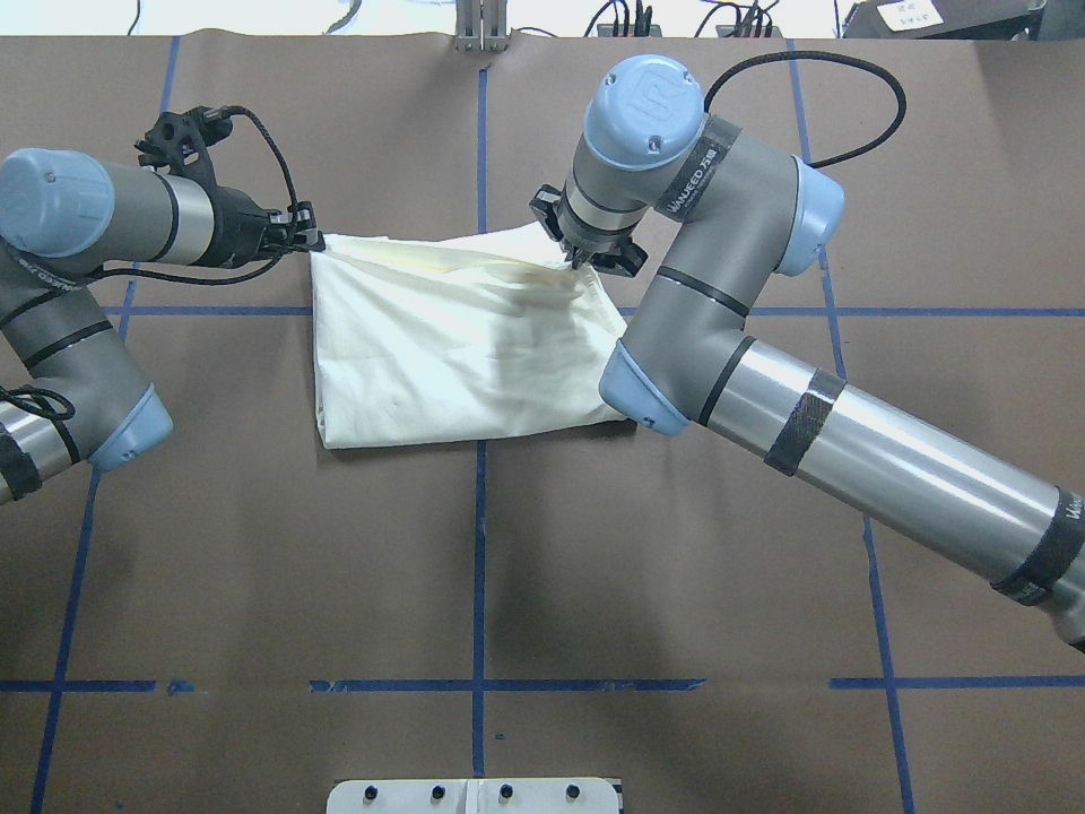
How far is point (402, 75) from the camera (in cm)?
102.1
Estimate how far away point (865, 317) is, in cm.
89.8
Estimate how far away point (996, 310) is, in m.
0.904
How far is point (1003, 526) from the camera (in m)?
0.495
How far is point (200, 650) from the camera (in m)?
0.764
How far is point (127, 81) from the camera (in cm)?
100.9
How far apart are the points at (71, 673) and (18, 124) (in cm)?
67.3
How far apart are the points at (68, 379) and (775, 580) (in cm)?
67.5
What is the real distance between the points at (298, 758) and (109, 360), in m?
0.397
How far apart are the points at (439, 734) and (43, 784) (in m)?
0.361
